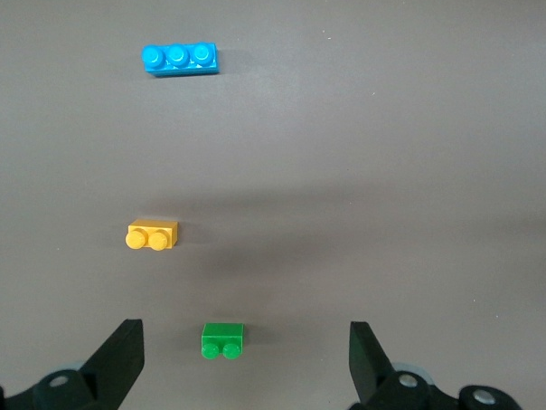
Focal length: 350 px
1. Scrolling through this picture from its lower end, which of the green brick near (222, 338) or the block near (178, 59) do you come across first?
the green brick
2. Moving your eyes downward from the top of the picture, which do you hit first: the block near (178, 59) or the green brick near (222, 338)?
the block
